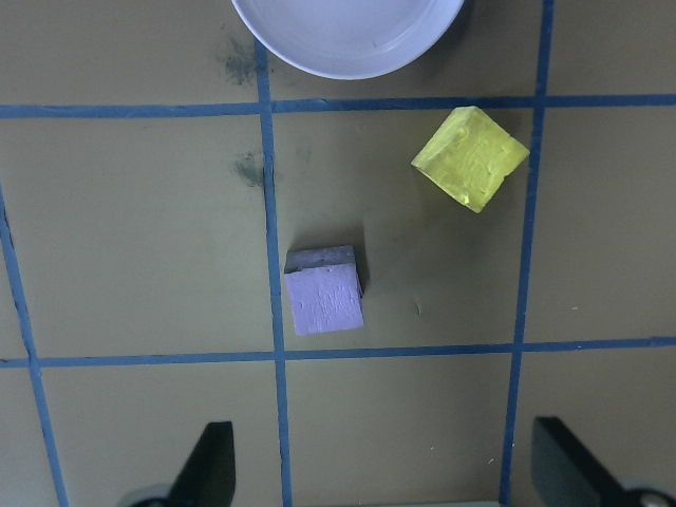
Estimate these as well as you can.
To get the purple block at (x=324, y=293) over to the yellow block at (x=470, y=158), would it have to go right or left in the image?

Right

If the yellow block at (x=470, y=158) were slid to the purple block at (x=324, y=293), which way would it move in the image, down or up?

Down

Is the gripper opening of 10 cm too narrow to fit around the purple block at (x=324, y=293)? Reply YES or NO.

NO

I'm curious, is the yellow block at (x=470, y=158) wider than 3 cm? Reply YES or NO.

YES

